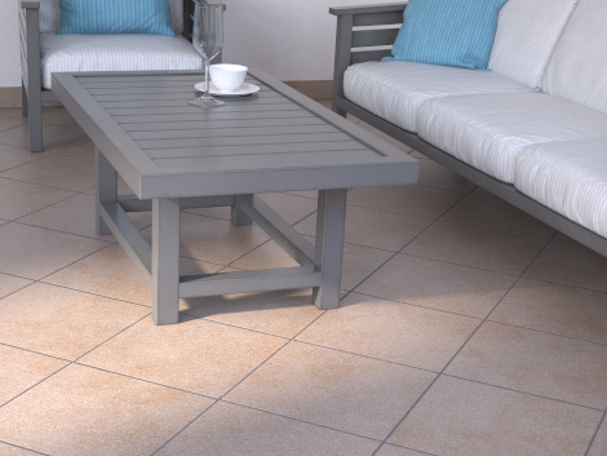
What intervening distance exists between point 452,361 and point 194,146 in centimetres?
85

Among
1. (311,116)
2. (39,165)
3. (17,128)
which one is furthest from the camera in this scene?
(17,128)

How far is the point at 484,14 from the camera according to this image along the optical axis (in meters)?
4.52

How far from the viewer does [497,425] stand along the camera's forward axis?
2551 mm

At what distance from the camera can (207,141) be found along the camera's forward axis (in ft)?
9.74

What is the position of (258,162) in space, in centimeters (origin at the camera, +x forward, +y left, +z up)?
(280, 11, 16)

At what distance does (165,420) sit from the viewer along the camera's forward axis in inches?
98.0

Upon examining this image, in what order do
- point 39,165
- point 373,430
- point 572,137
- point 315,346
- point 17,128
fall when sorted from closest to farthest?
point 373,430 < point 315,346 < point 572,137 < point 39,165 < point 17,128

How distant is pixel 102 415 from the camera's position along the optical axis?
8.19 feet

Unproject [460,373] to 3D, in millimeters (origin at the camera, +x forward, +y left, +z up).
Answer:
(2803, -385, -358)

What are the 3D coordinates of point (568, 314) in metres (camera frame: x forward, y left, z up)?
(3.22, -0.74, -0.24)

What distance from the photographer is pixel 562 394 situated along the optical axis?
2.72m

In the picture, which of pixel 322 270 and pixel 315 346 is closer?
pixel 315 346

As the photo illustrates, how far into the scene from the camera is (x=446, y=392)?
270 centimetres

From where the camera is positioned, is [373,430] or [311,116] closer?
[373,430]

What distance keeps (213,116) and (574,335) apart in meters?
1.16

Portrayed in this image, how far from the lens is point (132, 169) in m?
2.68

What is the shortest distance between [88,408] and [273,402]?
416mm

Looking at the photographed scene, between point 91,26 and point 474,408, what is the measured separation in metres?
2.84

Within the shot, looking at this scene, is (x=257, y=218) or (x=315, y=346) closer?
(x=315, y=346)

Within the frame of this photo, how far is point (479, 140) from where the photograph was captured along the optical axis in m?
3.66

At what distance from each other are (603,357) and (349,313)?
2.24 ft

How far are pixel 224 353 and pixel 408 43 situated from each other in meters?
2.13
